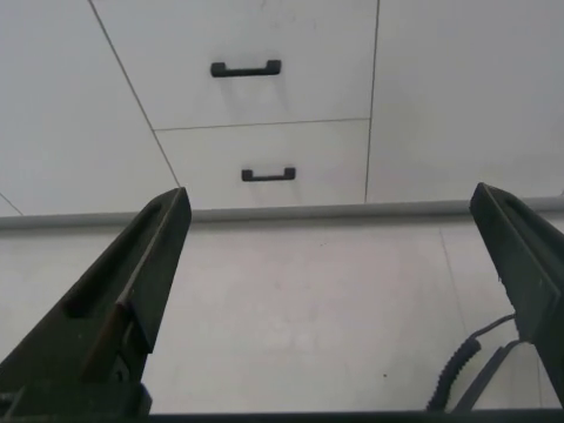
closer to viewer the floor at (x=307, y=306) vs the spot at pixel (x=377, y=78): the spot at pixel (x=377, y=78)
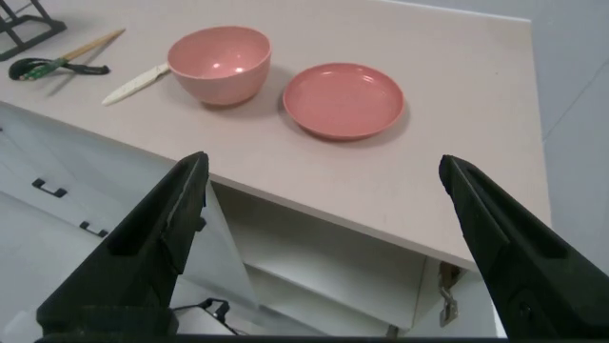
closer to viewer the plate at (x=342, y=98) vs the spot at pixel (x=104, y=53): the plate at (x=342, y=98)
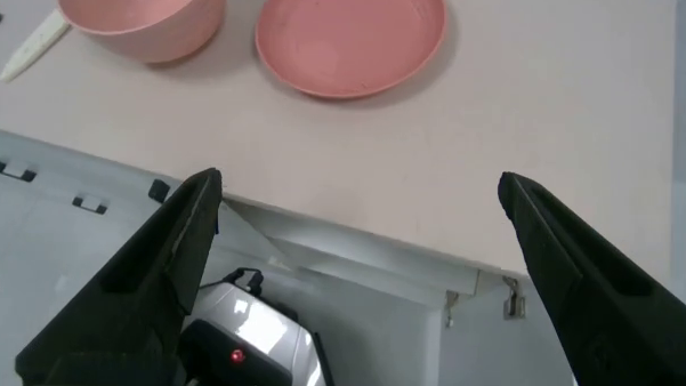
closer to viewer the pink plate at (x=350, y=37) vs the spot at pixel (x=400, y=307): the pink plate at (x=350, y=37)
